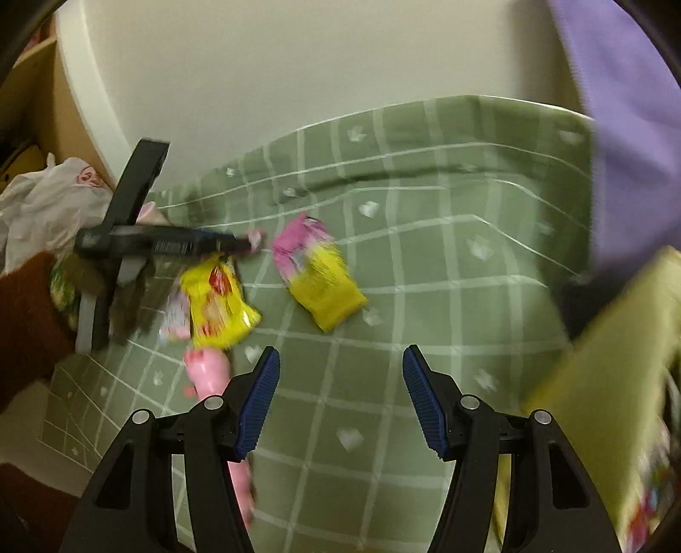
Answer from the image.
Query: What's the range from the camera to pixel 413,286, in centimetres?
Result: about 20.4 centimetres
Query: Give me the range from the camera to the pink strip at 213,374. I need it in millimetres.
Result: about 172 millimetres
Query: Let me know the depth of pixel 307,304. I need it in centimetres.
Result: about 21.5 centimetres
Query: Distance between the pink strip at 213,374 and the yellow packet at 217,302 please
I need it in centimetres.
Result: about 7.3 centimetres
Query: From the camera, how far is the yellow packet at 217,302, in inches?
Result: about 8.7 inches
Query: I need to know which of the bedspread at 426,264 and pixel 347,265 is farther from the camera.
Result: pixel 347,265
